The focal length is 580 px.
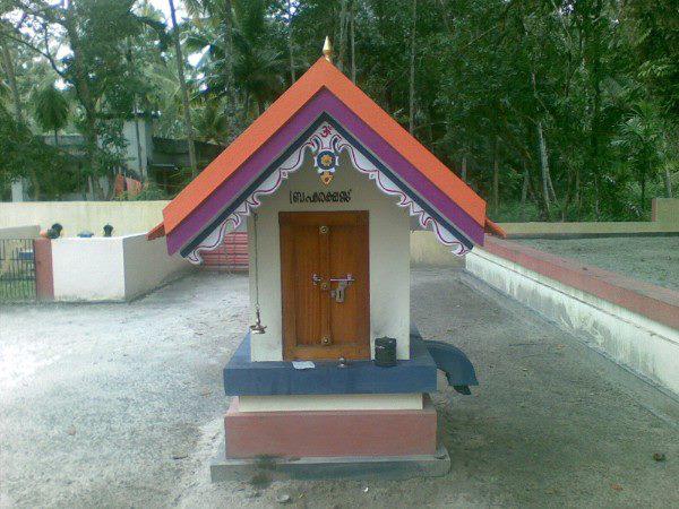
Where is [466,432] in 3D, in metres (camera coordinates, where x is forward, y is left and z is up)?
(5.39, -1.18, -1.66)

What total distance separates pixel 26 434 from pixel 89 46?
1839 cm

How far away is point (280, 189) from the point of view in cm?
471

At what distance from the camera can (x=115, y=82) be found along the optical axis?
69.9 feet

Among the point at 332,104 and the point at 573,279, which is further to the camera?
the point at 573,279

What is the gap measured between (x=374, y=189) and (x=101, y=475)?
3227mm

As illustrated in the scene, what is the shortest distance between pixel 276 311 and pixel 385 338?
92 centimetres

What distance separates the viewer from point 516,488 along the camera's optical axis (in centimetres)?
435

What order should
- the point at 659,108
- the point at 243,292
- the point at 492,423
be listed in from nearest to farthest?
the point at 492,423 < the point at 659,108 < the point at 243,292

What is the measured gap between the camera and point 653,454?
4.86 m

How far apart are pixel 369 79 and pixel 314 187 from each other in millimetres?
19866

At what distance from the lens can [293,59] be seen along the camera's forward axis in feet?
82.4

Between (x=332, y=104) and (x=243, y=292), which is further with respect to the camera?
(x=243, y=292)

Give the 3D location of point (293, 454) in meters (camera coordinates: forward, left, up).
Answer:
(4.61, 0.36, -1.59)

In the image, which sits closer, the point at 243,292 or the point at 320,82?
the point at 320,82

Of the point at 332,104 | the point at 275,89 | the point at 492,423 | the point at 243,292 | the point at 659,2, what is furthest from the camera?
the point at 275,89

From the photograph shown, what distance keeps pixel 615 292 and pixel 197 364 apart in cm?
536

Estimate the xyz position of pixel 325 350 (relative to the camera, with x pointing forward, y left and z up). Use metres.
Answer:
(4.80, 0.12, -0.79)

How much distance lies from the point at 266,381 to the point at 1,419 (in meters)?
3.29

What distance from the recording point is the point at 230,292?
13.1m

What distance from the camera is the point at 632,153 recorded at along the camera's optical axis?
59.2 feet

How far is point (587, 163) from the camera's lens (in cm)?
1662

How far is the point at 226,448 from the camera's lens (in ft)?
15.2
